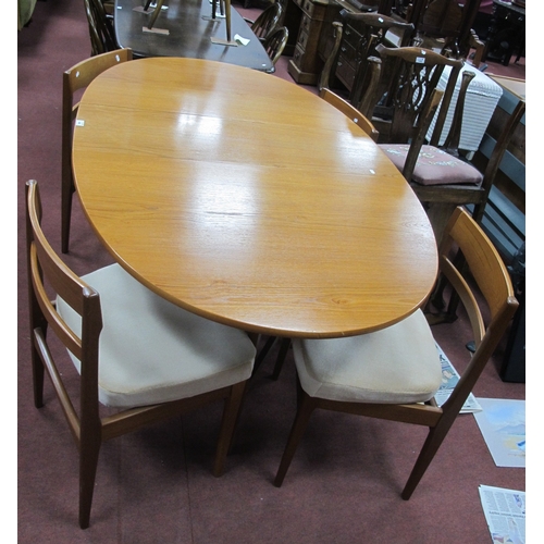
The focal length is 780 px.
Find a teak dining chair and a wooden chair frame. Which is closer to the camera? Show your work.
Teak dining chair: at (124, 354), depth ≈ 170.9 cm
Wooden chair frame: at (88, 357), depth ≈ 154.6 cm
Depths: 154.6 < 170.9
Closer to the camera: wooden chair frame
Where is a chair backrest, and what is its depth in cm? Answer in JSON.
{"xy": [50, 318], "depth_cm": 163.3}
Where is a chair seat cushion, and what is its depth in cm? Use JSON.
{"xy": [157, 345], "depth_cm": 174.2}
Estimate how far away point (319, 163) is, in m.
2.083
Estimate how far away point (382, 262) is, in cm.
173.4
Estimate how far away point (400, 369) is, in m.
1.858
